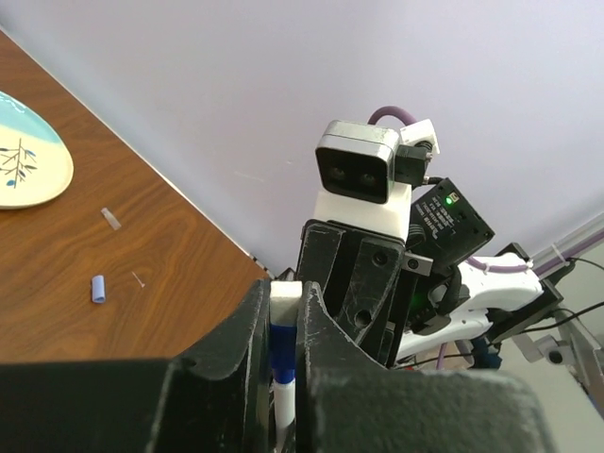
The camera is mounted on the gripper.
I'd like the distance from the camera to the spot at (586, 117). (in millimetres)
582 millimetres
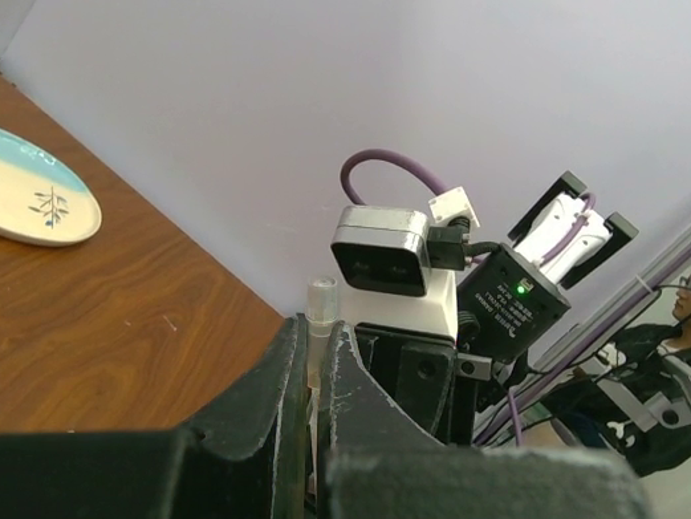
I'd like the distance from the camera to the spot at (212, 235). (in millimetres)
892 millimetres
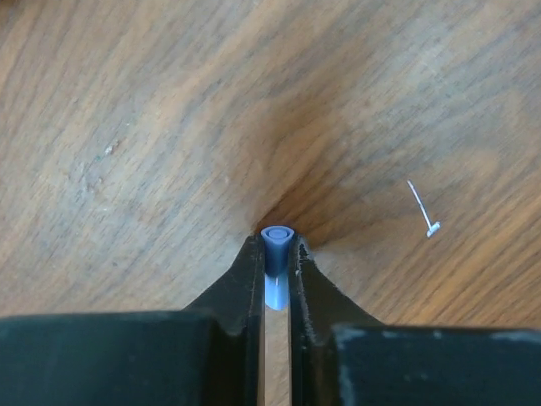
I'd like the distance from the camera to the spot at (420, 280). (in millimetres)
155 millimetres
